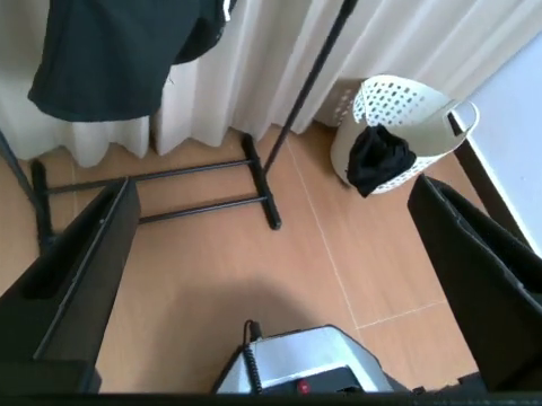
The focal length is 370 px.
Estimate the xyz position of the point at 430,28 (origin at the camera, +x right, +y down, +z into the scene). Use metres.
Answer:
(0.508, -0.558, 1.198)

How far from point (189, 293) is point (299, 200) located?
55.2cm

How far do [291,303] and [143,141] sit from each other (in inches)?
29.01

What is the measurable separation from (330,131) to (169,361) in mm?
1129

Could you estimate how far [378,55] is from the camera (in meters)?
1.262

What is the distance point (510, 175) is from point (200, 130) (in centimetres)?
129.3

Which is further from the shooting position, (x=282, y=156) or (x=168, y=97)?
(x=282, y=156)

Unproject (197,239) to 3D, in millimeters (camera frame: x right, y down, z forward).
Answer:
(-253, 125, 1239)

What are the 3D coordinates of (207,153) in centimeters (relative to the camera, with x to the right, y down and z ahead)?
(-24.7, -18.8, 139.8)

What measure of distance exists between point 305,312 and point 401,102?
920 millimetres

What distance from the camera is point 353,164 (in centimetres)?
128.5

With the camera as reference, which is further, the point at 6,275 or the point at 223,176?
the point at 223,176

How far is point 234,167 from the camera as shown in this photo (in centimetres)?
140.9

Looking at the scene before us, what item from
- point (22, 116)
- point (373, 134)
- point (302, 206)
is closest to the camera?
point (22, 116)

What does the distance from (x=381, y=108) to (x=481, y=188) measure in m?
0.614

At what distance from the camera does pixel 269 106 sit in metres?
1.280

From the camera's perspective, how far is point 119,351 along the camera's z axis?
39.95 inches

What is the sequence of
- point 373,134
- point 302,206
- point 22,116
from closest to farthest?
1. point 22,116
2. point 373,134
3. point 302,206

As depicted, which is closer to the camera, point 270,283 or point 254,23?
point 254,23

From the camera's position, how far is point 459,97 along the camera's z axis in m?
1.682

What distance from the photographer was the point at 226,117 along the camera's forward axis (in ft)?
4.195

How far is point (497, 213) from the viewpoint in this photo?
165.2 cm

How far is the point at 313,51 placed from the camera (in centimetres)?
118.7
